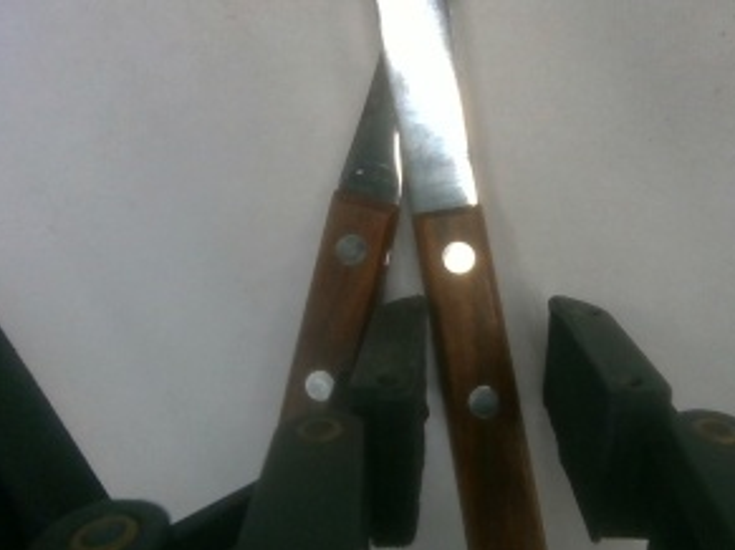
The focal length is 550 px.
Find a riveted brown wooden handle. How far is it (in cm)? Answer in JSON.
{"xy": [496, 490], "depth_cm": 10.4}
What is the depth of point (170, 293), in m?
0.115
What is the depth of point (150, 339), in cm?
11.6
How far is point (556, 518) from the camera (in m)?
0.116
